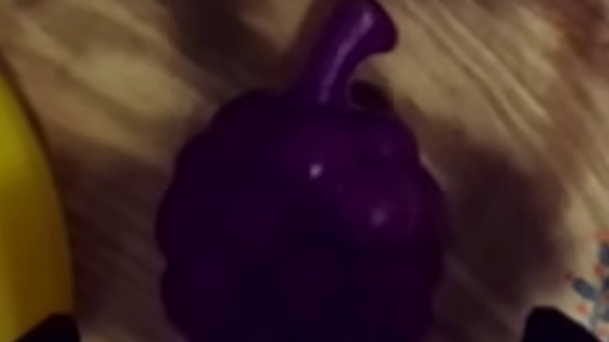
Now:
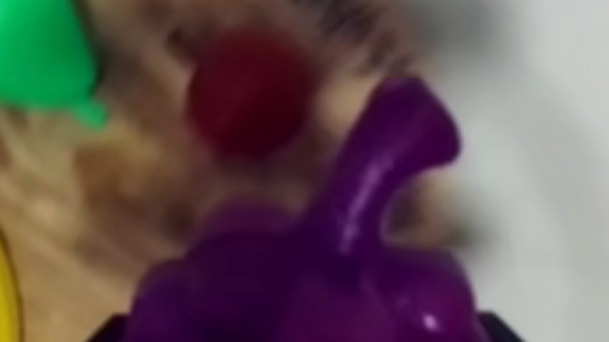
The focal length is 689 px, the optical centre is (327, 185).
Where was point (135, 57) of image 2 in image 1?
out of view
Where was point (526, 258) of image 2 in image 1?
out of view
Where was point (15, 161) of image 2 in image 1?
out of view
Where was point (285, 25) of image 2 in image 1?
out of view
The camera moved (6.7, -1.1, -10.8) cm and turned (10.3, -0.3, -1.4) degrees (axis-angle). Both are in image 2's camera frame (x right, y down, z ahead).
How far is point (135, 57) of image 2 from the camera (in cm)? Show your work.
Match in image 1: out of view, so can't triangulate
Depth by eye: about 27.7 cm
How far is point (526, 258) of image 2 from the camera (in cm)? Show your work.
Match in image 1: out of view, so can't triangulate
Depth by eye: about 28.1 cm
